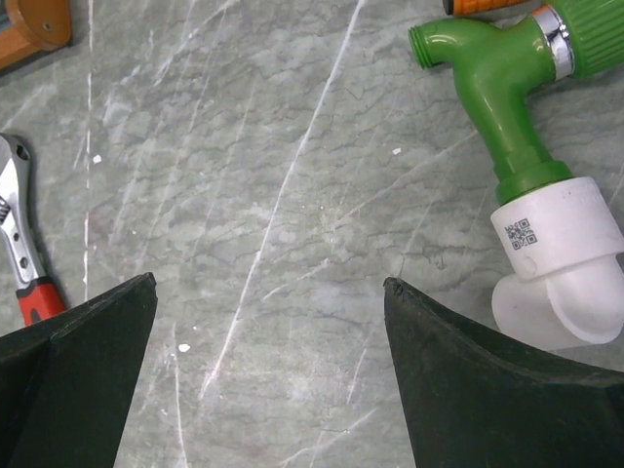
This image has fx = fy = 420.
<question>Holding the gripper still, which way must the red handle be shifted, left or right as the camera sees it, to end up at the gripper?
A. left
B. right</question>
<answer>B.</answer>
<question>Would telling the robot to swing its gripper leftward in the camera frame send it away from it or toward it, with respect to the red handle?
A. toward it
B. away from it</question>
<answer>A.</answer>
